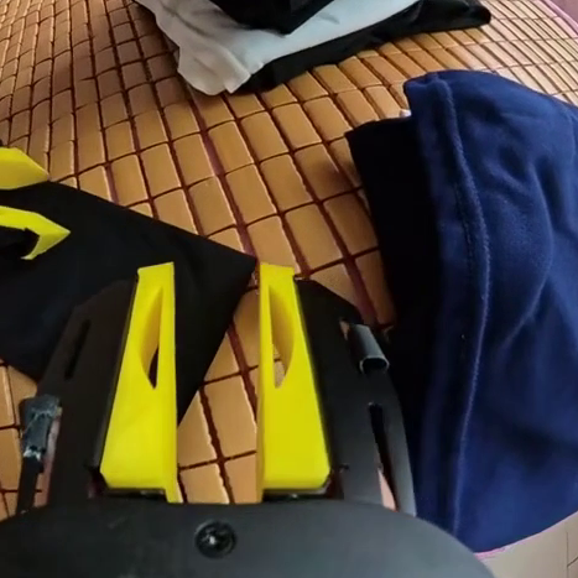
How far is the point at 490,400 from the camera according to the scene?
125mm

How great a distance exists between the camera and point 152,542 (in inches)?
1.68

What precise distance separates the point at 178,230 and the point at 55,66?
0.814ft

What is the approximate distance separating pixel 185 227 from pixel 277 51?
0.427 feet

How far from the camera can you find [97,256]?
176mm

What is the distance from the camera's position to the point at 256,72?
0.203 meters

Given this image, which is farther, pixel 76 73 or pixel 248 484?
pixel 76 73

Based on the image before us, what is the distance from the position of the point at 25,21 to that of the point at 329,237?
48.1 centimetres

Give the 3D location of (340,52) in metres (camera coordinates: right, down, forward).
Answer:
(0.046, -0.174, 0.224)

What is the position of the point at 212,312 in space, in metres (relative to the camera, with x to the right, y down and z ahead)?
(-0.038, 0.012, 0.171)

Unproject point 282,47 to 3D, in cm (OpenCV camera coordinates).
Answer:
(0.2, -15.5, 19.2)

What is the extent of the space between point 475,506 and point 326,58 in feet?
0.920

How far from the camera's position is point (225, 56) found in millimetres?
186

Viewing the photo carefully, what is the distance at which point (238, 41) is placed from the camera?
0.606 ft

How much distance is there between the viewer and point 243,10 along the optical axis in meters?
0.173

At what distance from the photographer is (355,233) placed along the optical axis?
0.186 metres

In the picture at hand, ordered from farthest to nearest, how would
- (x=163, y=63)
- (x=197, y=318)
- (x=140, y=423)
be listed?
(x=163, y=63), (x=197, y=318), (x=140, y=423)

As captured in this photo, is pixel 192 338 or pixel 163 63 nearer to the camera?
pixel 192 338

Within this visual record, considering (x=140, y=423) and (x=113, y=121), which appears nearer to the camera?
(x=140, y=423)

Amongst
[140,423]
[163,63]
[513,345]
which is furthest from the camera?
[163,63]

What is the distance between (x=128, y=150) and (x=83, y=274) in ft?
0.301

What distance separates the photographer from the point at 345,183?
0.644ft

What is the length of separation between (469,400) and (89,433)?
13.0cm
